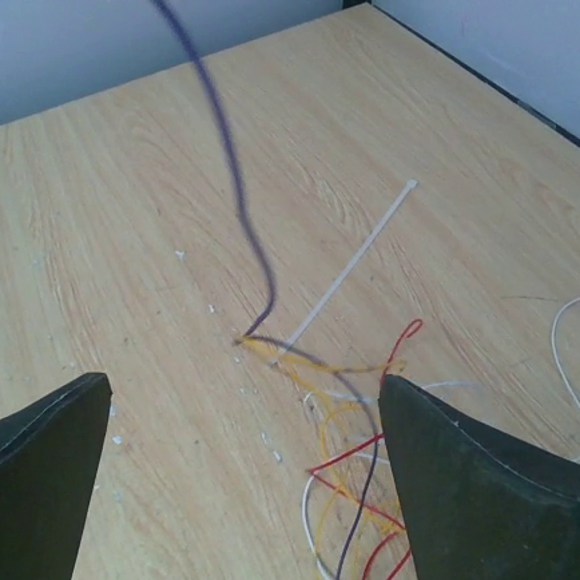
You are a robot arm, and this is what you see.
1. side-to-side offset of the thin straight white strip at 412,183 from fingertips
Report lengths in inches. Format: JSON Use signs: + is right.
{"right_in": 5.8}
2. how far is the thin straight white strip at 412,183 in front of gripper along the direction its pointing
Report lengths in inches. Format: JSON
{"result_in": 13.0}
